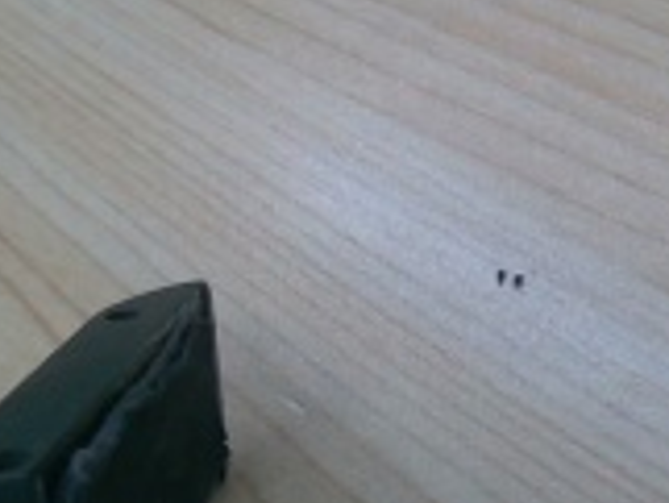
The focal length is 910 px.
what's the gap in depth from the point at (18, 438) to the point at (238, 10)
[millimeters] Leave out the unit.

76

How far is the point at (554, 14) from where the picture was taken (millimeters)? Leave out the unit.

134

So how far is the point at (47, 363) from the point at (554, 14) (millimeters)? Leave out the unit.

91

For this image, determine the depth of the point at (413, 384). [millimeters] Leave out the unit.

107

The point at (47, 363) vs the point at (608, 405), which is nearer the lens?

point at (47, 363)

